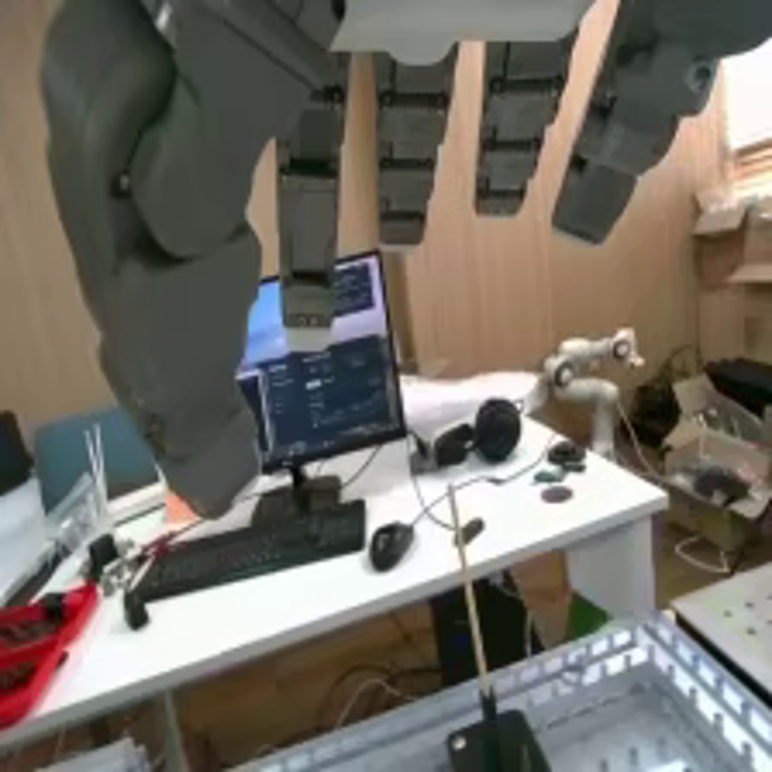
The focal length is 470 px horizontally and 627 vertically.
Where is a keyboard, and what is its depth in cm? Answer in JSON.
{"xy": [342, 529], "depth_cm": 90.2}
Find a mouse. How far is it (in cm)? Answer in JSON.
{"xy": [391, 542], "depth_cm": 79.1}
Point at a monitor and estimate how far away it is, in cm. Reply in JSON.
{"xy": [342, 398], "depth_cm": 104.5}
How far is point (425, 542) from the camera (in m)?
0.82
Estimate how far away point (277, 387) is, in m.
1.05
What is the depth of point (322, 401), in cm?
104.5
